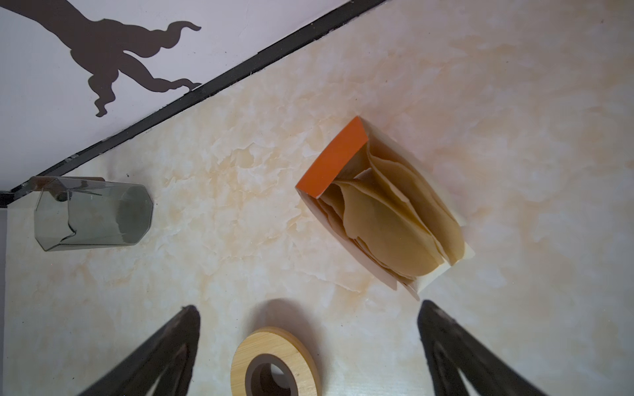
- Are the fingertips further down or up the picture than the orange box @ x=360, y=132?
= down
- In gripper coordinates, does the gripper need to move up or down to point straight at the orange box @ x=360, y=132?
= up
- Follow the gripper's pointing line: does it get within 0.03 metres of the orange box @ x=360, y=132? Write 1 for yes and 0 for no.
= 0
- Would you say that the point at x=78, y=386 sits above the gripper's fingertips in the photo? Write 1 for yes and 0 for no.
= 0
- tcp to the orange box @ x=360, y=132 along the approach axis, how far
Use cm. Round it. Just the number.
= 6
